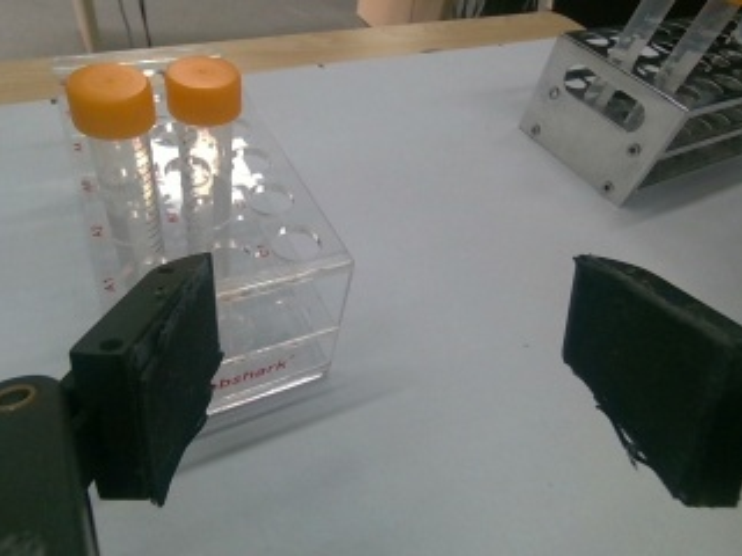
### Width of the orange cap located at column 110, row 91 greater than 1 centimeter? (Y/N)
Y.

